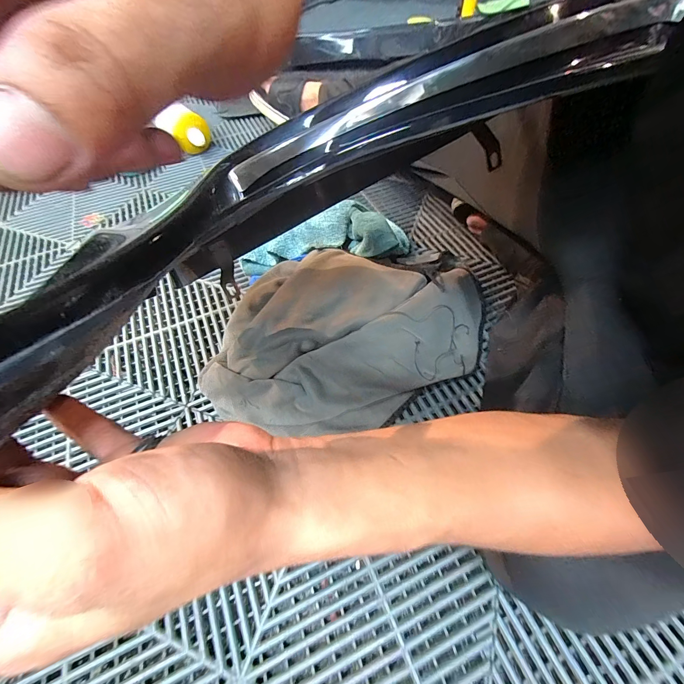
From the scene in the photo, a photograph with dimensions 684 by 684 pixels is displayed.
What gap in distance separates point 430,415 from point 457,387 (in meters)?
0.056

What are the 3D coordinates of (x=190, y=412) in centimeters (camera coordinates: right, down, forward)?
(-19.8, 9.2, 42.6)

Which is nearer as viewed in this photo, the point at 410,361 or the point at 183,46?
the point at 183,46

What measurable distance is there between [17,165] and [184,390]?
1.370ft

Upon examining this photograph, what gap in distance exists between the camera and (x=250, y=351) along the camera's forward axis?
16.07 inches

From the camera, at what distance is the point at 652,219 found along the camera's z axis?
0.947 feet

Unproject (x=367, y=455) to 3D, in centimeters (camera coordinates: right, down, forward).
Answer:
(1.2, 5.2, 15.0)

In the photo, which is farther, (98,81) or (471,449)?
(471,449)

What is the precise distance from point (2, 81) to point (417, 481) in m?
0.175

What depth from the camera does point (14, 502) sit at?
2.83 inches

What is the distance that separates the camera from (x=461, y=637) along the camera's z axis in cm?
28.9

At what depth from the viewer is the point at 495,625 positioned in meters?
0.292

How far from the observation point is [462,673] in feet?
0.906

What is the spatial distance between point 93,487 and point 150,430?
1.252 feet

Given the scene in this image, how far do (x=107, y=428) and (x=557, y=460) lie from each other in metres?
0.240

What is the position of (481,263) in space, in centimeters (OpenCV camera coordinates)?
(23.7, -13.4, 55.2)

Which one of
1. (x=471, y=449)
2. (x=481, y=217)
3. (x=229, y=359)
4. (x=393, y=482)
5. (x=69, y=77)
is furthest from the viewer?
(x=481, y=217)

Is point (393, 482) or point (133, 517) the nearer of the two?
point (133, 517)

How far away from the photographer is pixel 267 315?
0.413m

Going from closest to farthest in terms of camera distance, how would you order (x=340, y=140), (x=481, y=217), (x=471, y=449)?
1. (x=471, y=449)
2. (x=340, y=140)
3. (x=481, y=217)

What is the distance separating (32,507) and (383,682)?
1.114ft

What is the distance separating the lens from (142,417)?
0.419 meters

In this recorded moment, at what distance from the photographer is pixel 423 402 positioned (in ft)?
1.381
